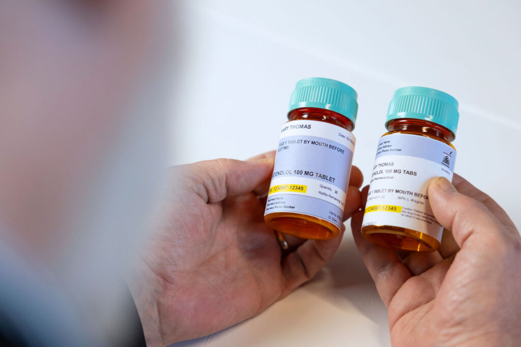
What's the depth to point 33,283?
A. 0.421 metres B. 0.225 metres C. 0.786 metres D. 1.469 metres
B
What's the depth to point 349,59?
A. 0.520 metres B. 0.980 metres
A
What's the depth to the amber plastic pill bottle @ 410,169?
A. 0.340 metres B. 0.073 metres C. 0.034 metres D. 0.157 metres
A
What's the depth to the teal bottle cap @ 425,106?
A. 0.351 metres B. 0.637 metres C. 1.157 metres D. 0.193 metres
A
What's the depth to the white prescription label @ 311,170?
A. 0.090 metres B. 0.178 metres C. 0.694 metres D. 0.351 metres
D
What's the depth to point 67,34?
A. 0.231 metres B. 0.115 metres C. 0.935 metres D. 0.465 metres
A
